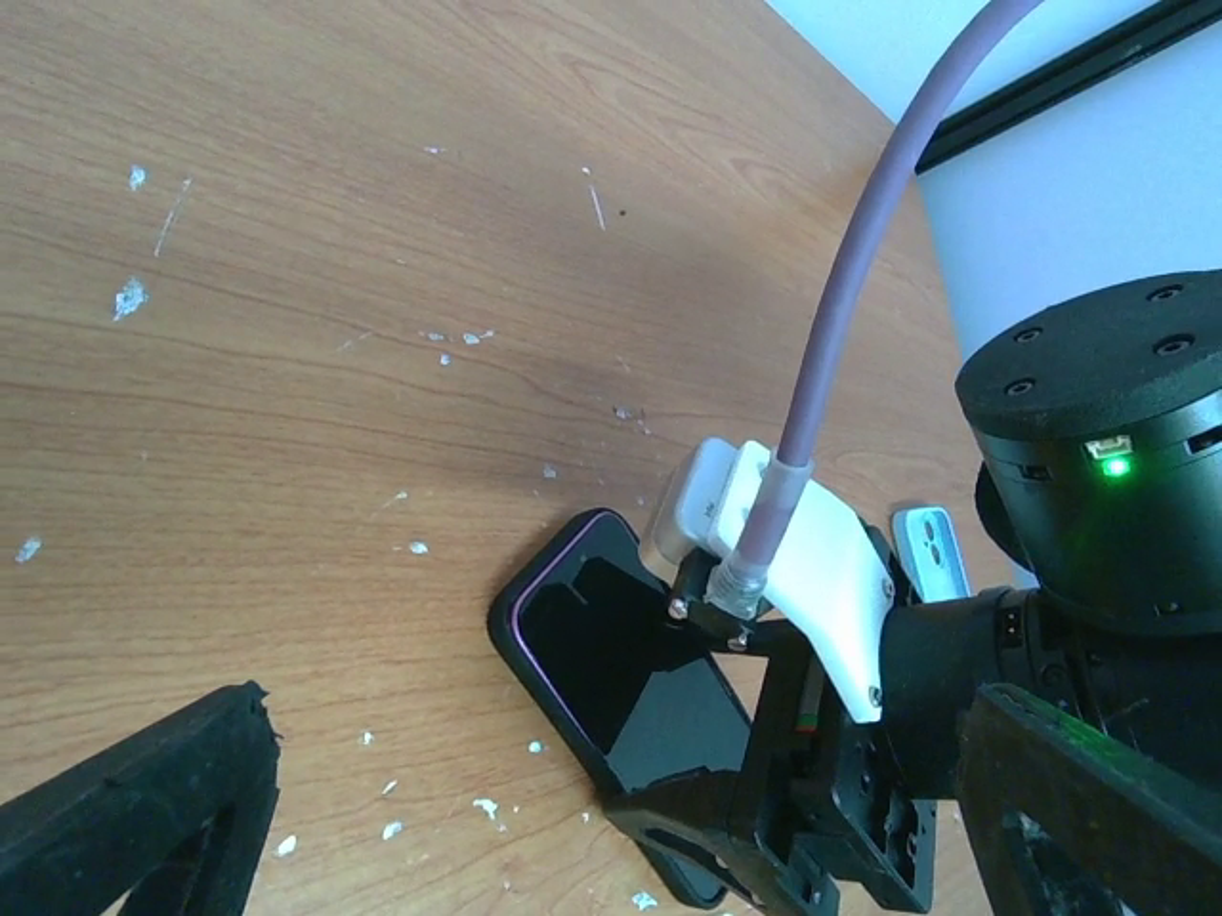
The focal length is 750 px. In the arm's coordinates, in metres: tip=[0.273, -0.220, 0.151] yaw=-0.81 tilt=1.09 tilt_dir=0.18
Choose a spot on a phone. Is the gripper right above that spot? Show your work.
Phone: at (625, 682)
Where the gripper would land: (207, 755)
Error right in the picture ≈ 0.140 m
Error up in the picture ≈ 0.030 m
Picture right, in the arm's axes = (cos(yaw), sin(yaw)) = (cos(-0.81), sin(-0.81)) = (0.689, -0.724)
Picture up, in the arm's axes = (-sin(yaw), cos(yaw)) = (0.724, 0.689)
Move = error right × picture right + error up × picture up = 0.140 × (0.689, -0.724) + 0.030 × (0.724, 0.689) = (0.118, -0.081) m
Goal = tip + move = (0.273, -0.220) + (0.118, -0.081) = (0.391, -0.301) m
Distance to move = √(0.118² + (-0.081)²) = 0.143 m
Lined up (within 0.02 m)? 0.143 ≥ 0.02, so no
